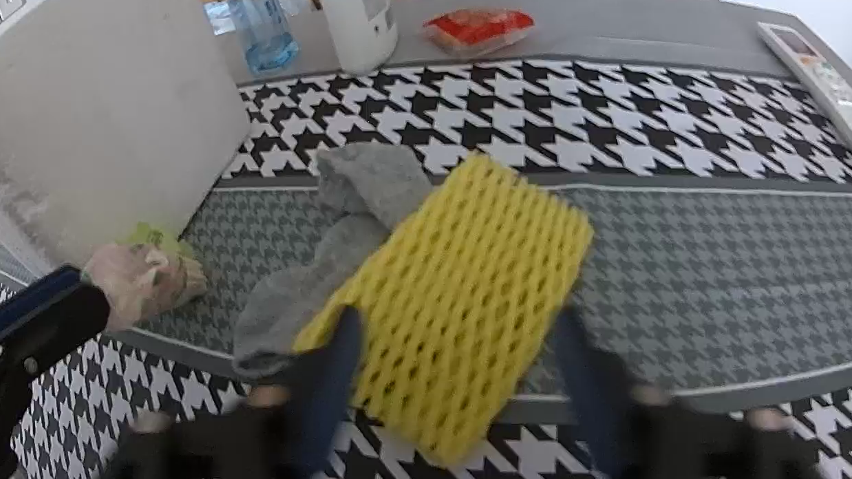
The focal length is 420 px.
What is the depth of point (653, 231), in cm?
18.1
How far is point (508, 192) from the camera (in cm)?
17.2
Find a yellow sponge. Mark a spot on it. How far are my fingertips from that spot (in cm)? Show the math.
Where the fingertips would meet: pixel (460, 322), depth ≈ 12.9 cm
Yellow sponge: pixel (462, 295), depth ≈ 14.6 cm
Forward = object depth - fingertip depth = 14.6 - 12.9 = 1.7 cm
Right of the fingertips ≈ 0.1 cm
Down from the fingertips ≈ -0.5 cm
Distance = √(forward² + right² + down²) = √(1.7² + 0.1² + (-0.5)²) = 1.8 cm
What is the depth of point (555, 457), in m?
0.12
